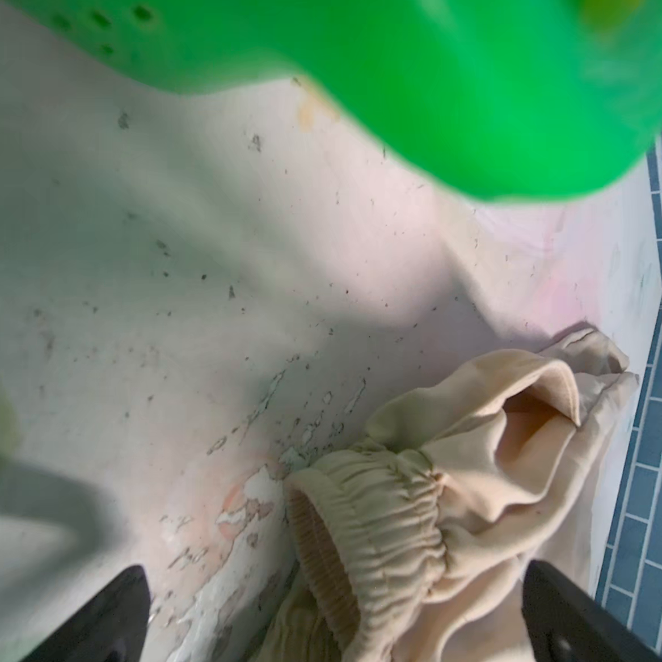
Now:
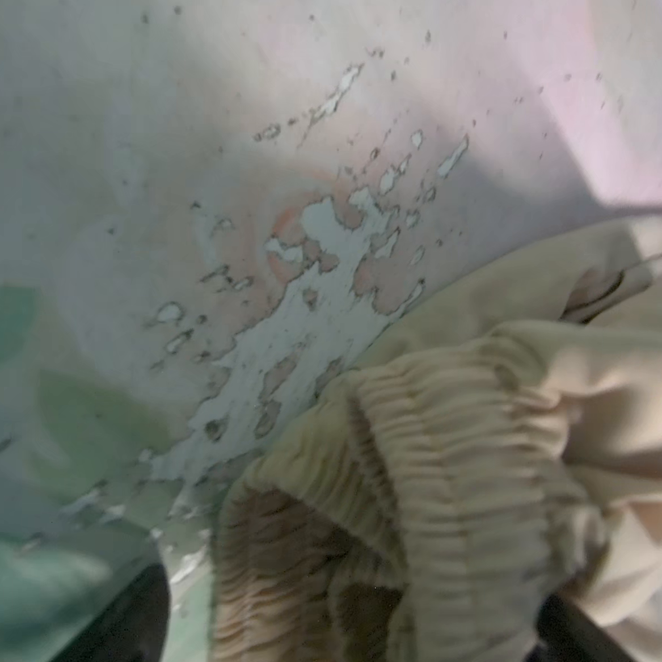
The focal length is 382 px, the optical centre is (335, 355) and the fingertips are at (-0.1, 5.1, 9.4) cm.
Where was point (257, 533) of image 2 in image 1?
out of view
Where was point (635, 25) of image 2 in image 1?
[478, 256]
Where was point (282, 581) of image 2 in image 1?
out of view
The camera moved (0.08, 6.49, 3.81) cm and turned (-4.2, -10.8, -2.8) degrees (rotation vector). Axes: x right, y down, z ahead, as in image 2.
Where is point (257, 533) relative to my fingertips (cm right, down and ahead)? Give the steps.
In image 1: out of view, so can't triangulate
Depth by eye ≈ 10.4 cm
Right of the camera ≈ -2.1 cm
Down from the camera ≈ 4.5 cm
From the fingertips = (right, down, depth) − fingertips = (-2.1, 4.5, 10.4) − (-0.1, 5.1, 9.4) = (-2.0, -0.6, 1.0) cm
Would closing now pinch that exact spot? maybe
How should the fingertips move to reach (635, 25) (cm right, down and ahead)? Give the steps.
In image 1: (478, 256)
Lens distortion: small
Without the rotation = (478, 256) rotated by (4.2, 10.8, 2.8) degrees = (578, 224)
Shift in y = 224 − 25 = 199 px
Pixels from centre = 224 − 355 = -131 px
Depth = (focal length × move down − pixels from centre × move ahead) ÷ shift = (382 × 6.49 − (-131) × 3.81) ÷ 199 = (2479.18 − (-499.11)) ÷ 199 = 2978.29 ÷ 199 = 15.0 cm
Right of the camera ≈ 11.8 cm
Down from the camera ≈ -12.1 cm
From the fingertips = (right, down, depth) − fingertips = (11.8, -12.1, 15.0) − (-0.1, 5.1, 9.4) = (11.9, -17.2, 5.6) cm
Would closing now pinch that exact spot? no
